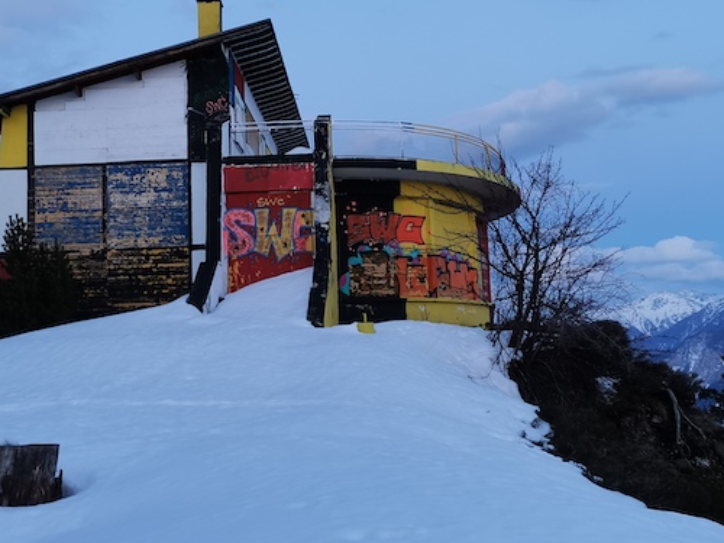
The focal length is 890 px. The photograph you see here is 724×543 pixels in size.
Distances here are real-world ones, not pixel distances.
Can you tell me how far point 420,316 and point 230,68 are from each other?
8.75 metres

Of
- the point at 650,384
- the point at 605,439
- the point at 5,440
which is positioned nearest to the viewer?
the point at 5,440

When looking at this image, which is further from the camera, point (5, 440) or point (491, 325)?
point (491, 325)

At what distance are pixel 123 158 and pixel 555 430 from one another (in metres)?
13.4

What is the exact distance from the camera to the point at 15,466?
362 inches

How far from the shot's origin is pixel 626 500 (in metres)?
10.2

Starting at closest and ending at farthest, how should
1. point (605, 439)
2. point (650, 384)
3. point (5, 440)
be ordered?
1. point (5, 440)
2. point (605, 439)
3. point (650, 384)

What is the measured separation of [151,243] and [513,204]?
10.9 meters

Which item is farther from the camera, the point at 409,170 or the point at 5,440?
the point at 409,170

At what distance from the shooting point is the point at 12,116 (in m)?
24.3

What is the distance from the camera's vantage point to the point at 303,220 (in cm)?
2242

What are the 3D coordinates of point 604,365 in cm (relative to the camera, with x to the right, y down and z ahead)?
(619, 239, 2357)

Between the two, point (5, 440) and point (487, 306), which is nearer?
point (5, 440)

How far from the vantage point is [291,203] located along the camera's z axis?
2234 cm

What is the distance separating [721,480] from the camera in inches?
784

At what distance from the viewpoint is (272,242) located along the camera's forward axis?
73.8ft

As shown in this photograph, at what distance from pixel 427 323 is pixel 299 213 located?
13.9 ft

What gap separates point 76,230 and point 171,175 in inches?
118

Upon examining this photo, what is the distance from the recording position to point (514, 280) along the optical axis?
22.6 m

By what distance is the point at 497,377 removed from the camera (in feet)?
69.5

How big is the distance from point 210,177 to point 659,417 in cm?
1239

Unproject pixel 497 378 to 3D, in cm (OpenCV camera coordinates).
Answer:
(311, 246, 2110)

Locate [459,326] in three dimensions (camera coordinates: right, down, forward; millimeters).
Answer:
(2540, 1427, 23718)
